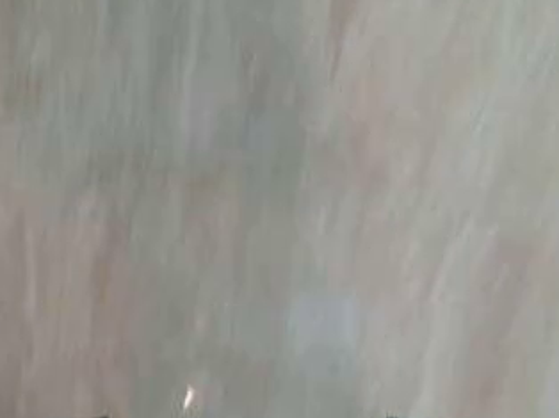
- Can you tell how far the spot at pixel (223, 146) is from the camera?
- Approx. 373 millimeters.
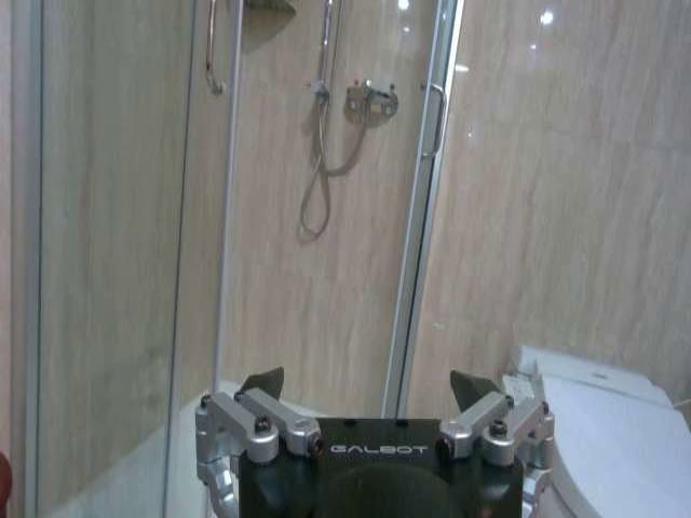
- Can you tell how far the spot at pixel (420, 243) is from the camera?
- Approx. 1037 millimeters.
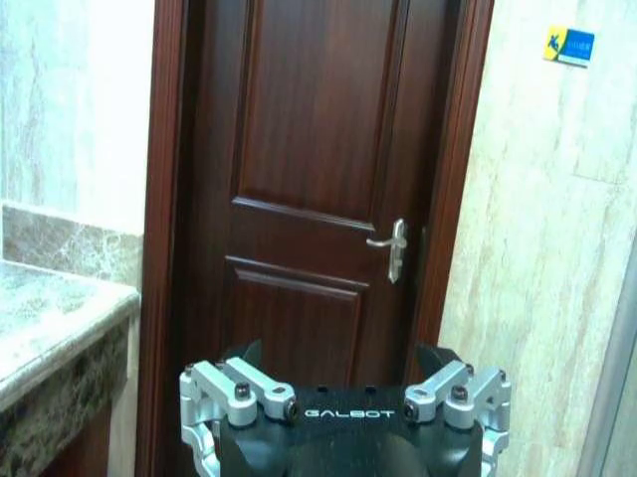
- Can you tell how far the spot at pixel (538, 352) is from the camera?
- Approx. 923 millimeters.
